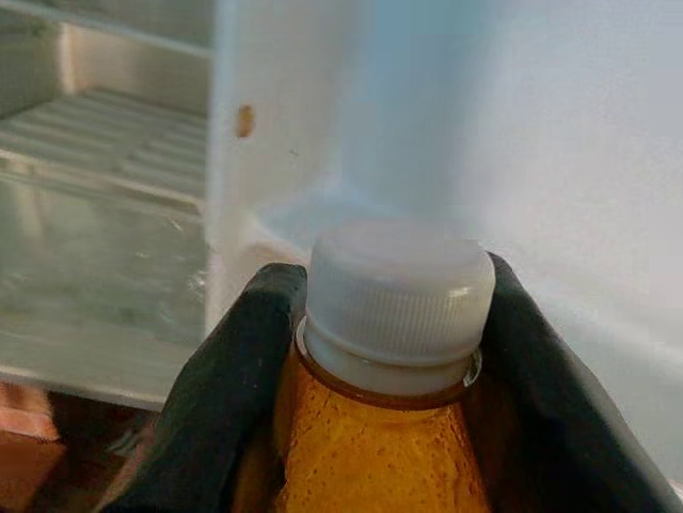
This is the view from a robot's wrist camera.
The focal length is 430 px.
camera proximity pixel <173, 407> vs pixel <344, 29> = pixel <173, 407>
relative depth pixel <236, 245> wrt pixel <570, 45> = 4 centimetres
pixel <241, 185> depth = 18 centimetres
